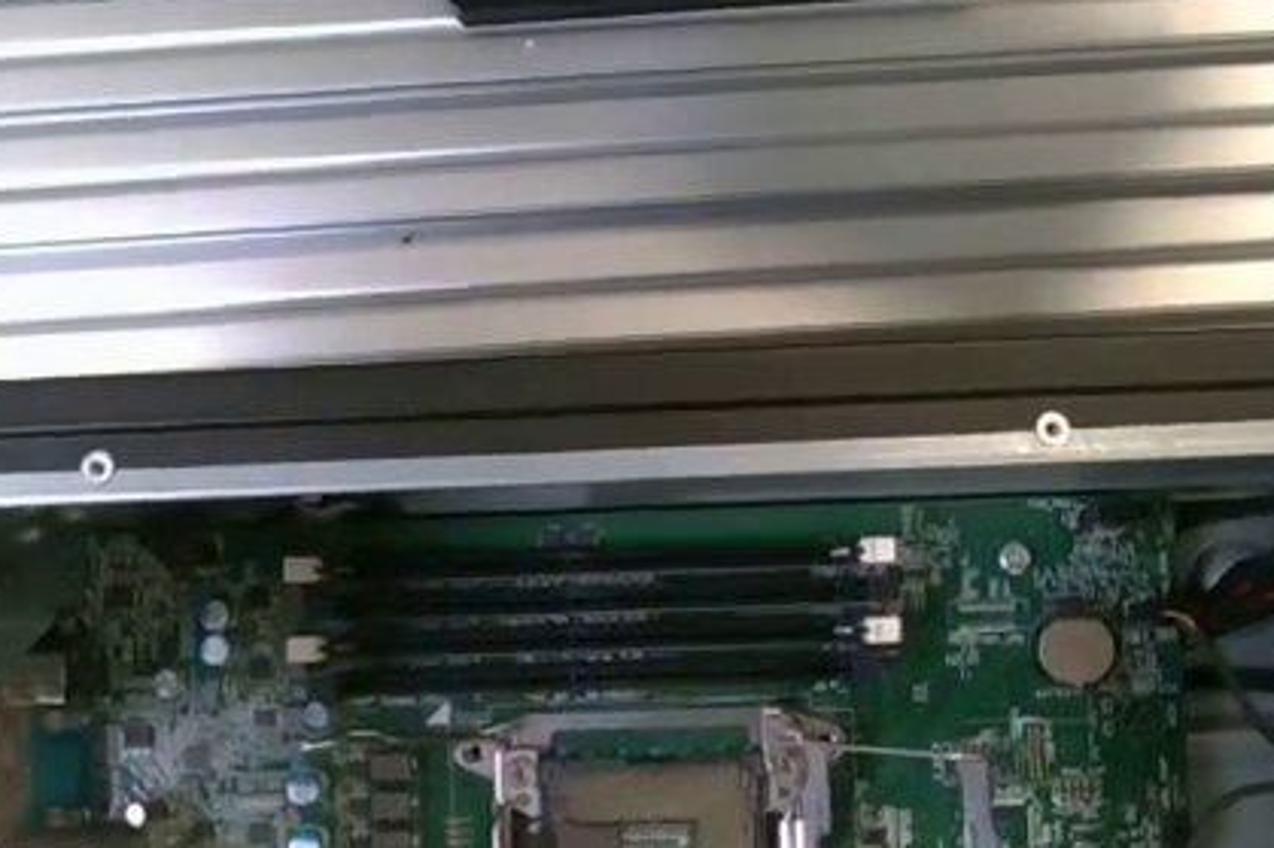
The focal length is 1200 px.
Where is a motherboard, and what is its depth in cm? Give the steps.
Location: (354, 727)
Opposite edges: (111, 841), (1184, 837)
Size in pixels = √((1184 - 111)² + (841 - 837)²) = 1073 px
Real size ≈ 28.5 cm
Depth = focal length · real size / size in pixels = 1200 · 28.5 / 1073 = 31.9 cm
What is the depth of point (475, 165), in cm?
35.4
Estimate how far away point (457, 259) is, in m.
0.353
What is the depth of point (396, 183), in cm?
35.4
